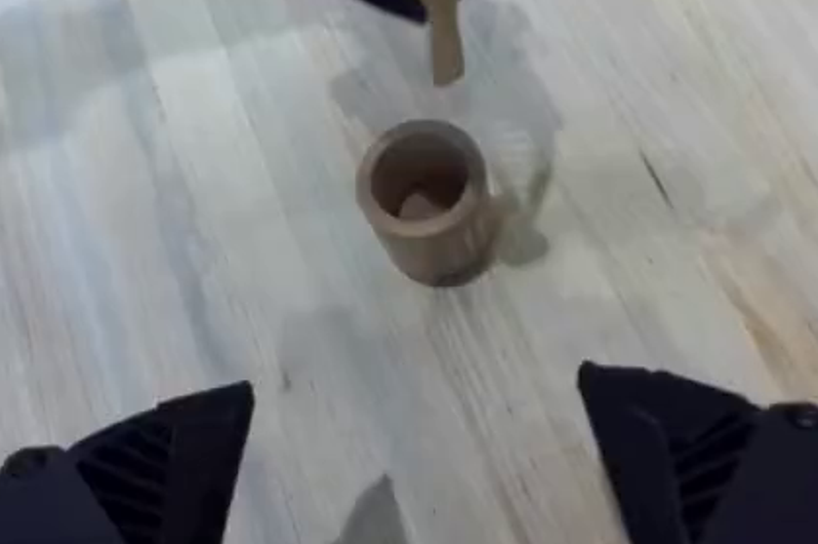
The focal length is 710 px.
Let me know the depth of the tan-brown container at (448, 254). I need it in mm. approx. 328 millimetres
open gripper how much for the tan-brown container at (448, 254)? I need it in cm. approx. 5.6 centimetres
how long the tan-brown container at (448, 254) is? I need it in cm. approx. 7.9 centimetres
